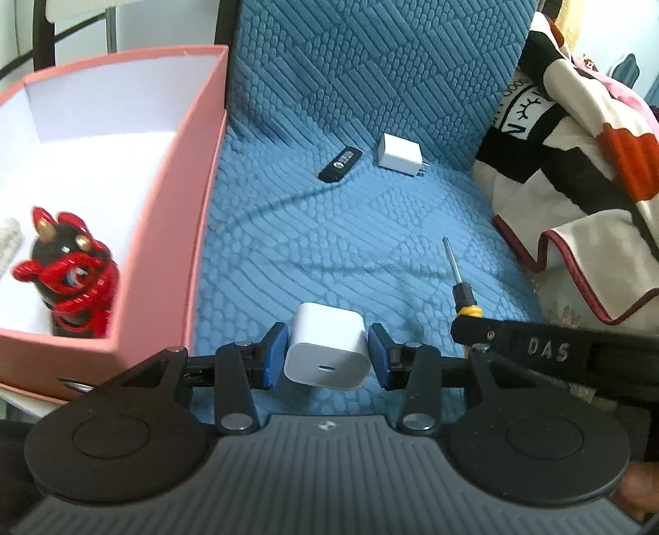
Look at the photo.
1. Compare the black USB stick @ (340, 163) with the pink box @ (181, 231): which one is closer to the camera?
Of the black USB stick @ (340, 163) and the pink box @ (181, 231), the shallower in depth is the pink box.
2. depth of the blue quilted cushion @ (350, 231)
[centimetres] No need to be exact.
The blue quilted cushion @ (350, 231) has a depth from the camera of 31 cm.
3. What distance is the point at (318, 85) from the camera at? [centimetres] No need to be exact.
The point at (318, 85) is at a depth of 35 cm.
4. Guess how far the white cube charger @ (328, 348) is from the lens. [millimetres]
The distance between the lens and the white cube charger @ (328, 348) is 134 mm.
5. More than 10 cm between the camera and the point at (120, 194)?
yes
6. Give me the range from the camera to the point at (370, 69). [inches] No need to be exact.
The point at (370, 69) lies at roughly 13 in from the camera.
